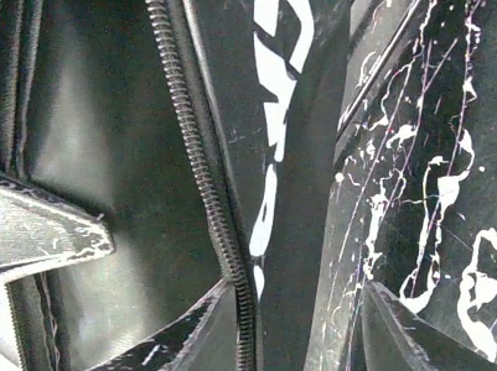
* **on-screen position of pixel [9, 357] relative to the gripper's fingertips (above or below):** Below.
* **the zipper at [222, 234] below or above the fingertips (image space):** Above.
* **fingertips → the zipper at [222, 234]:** 3.4 centimeters.
